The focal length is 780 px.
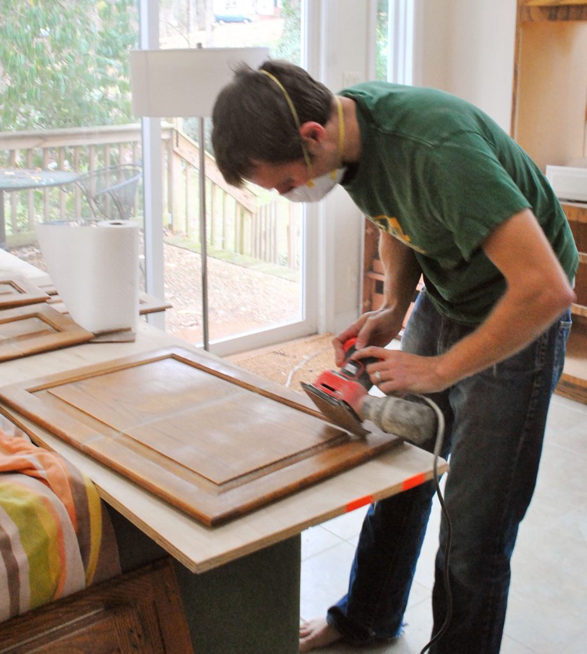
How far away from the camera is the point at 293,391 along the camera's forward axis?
1.43 m

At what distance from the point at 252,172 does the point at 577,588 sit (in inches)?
59.6

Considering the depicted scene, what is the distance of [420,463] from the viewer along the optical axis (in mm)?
1190

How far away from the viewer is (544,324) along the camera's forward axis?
1.17 meters

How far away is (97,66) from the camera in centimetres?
315

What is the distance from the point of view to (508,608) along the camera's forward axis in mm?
2002

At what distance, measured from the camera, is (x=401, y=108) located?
123 centimetres

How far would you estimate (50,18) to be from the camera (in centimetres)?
298

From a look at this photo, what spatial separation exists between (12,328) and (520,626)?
4.65 ft

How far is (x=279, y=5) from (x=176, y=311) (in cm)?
151

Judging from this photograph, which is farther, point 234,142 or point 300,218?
point 300,218

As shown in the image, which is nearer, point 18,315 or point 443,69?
point 18,315

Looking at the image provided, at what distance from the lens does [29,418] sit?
4.35 feet

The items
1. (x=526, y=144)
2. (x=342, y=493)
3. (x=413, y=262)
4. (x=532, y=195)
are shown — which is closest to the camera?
(x=342, y=493)

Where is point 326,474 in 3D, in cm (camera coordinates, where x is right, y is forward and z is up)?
(5, 113, -21)

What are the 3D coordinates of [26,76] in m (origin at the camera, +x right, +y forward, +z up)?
(-1.02, 2.99, 0.96)

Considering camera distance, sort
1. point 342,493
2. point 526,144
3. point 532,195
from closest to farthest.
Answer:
point 342,493
point 532,195
point 526,144

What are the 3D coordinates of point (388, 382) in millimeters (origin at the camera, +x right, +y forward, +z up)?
(156, 1280, -90)

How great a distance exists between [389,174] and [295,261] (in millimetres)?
2791

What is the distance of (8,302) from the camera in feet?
6.08

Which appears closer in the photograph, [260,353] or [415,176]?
[415,176]

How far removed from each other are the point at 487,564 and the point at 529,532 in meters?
1.01

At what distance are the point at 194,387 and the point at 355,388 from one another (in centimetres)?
34
